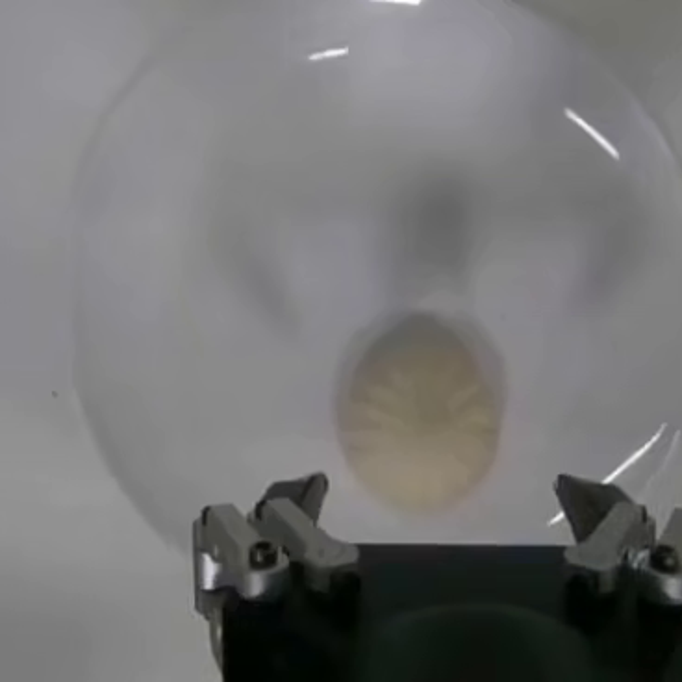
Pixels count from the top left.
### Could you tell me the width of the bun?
Something like 0.087 meters.

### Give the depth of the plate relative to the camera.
It's roughly 0.292 meters from the lens.

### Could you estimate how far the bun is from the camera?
It's 0.308 meters away.

